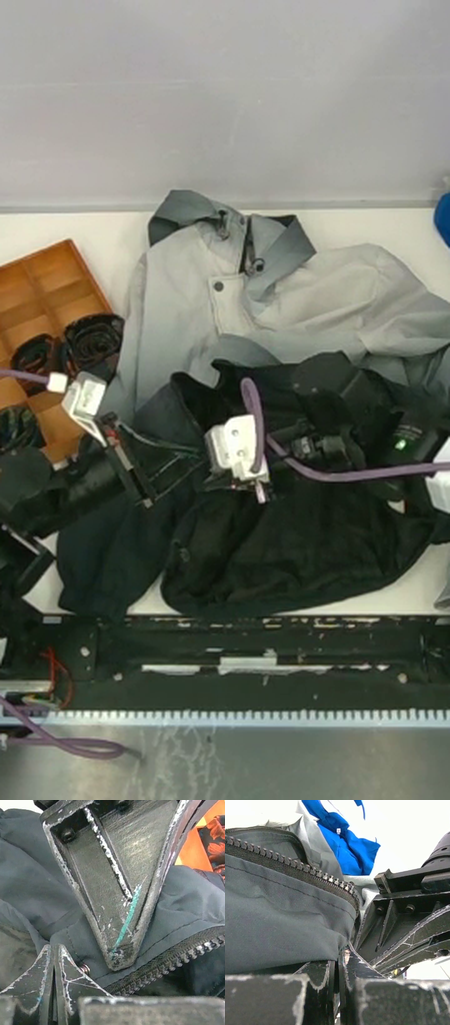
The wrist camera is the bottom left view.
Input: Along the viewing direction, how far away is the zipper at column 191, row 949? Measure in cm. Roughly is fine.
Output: It's roughly 12 centimeters from the lens.
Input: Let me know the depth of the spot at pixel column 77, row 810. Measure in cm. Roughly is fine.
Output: Approximately 12 centimeters.
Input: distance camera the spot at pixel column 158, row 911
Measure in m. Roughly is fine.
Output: 0.14 meters from the camera.
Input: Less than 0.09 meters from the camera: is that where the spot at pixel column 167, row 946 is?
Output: no
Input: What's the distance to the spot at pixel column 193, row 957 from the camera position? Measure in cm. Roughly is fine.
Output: I'd say 12 centimeters.
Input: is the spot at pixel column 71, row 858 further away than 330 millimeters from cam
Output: no
